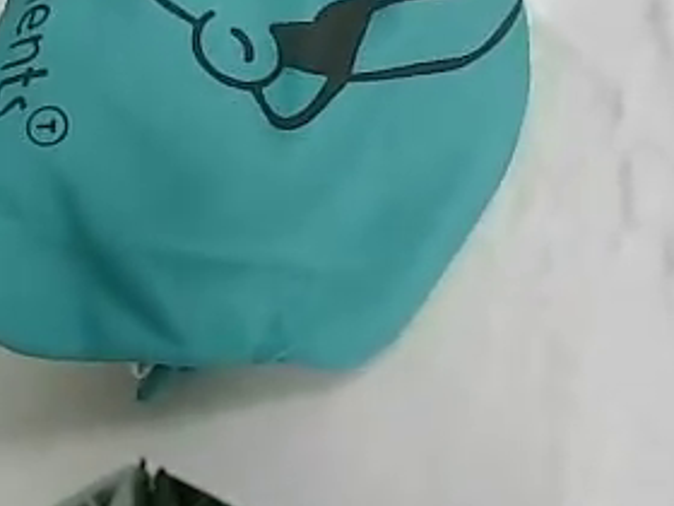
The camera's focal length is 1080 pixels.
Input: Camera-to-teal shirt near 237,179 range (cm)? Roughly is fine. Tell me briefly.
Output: 29 centimetres or so.
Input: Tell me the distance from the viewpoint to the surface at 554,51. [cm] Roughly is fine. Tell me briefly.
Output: Somewhere near 31 centimetres.
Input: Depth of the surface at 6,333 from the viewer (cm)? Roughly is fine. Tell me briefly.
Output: About 30 centimetres from the camera.
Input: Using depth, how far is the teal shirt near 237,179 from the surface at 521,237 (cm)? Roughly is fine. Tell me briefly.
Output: Around 8 centimetres, point to point.
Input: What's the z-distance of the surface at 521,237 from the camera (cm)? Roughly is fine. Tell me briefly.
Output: I'd say 30 centimetres.
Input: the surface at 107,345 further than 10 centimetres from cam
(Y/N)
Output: Y
